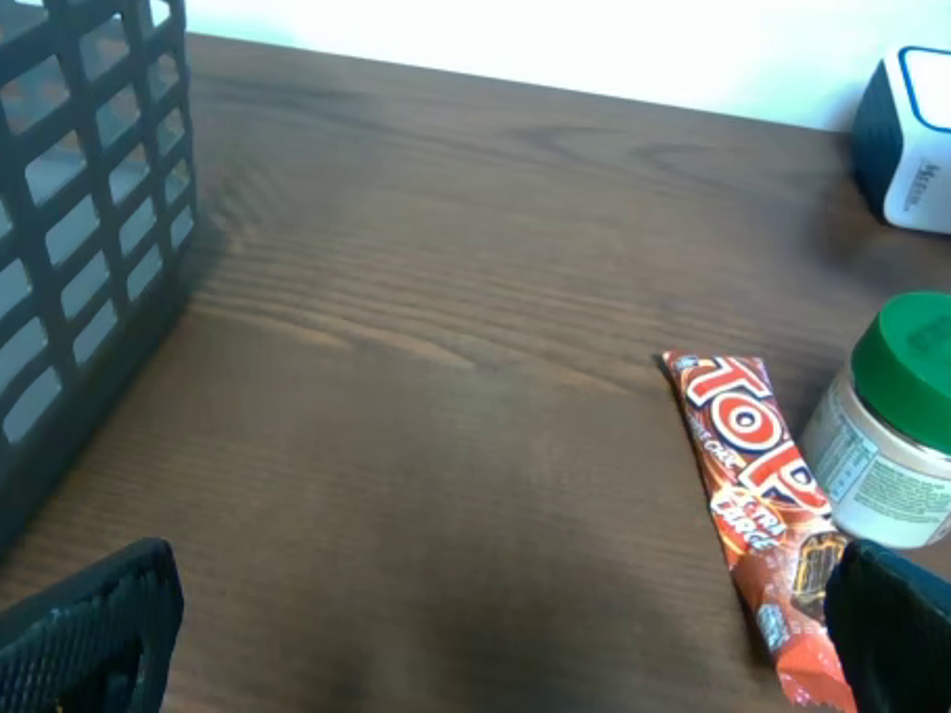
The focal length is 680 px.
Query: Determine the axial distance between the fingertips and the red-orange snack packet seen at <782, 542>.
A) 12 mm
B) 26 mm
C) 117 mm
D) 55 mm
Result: C) 117 mm
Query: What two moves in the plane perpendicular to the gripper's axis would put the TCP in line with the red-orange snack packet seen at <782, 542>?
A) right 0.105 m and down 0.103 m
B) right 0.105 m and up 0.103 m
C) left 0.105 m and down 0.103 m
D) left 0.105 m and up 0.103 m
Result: A) right 0.105 m and down 0.103 m
